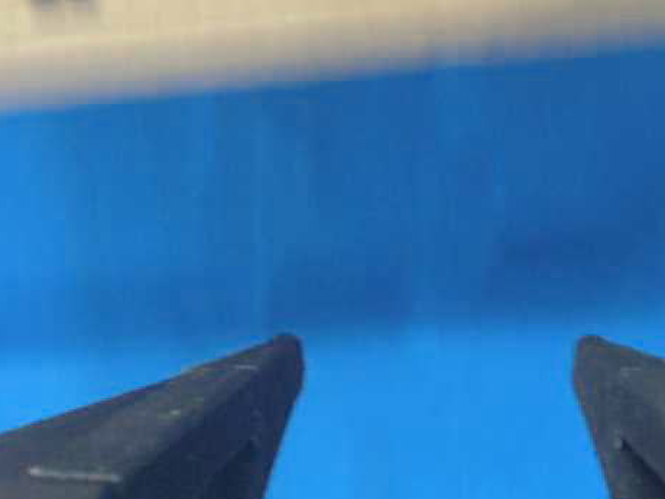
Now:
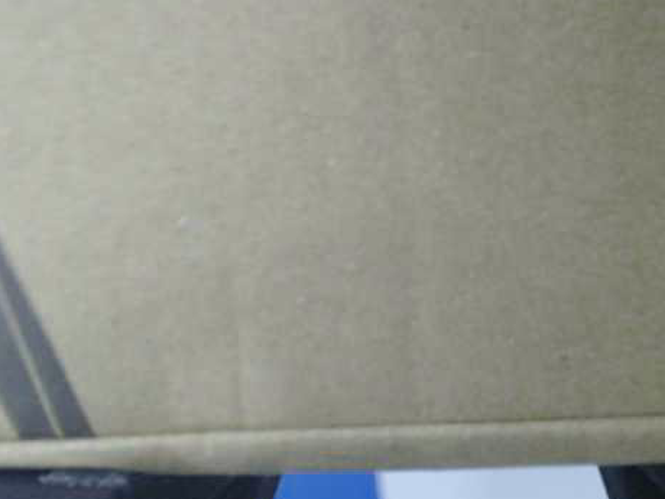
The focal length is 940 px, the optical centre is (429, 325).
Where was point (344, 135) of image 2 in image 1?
out of view
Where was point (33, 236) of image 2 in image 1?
out of view
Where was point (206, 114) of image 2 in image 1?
out of view
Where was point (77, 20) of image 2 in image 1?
out of view
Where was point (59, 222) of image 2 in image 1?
out of view
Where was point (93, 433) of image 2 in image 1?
out of view
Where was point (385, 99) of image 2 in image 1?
out of view
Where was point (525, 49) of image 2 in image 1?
out of view
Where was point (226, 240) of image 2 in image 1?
out of view
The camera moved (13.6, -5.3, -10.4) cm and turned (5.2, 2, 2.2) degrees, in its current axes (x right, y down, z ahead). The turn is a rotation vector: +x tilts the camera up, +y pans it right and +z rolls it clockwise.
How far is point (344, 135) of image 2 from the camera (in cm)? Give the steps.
In image 1: out of view, so can't triangulate
Depth by eye ~ 8.5 cm
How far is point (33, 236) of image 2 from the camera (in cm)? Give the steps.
In image 1: out of view, so can't triangulate
Depth by eye ~ 8.9 cm
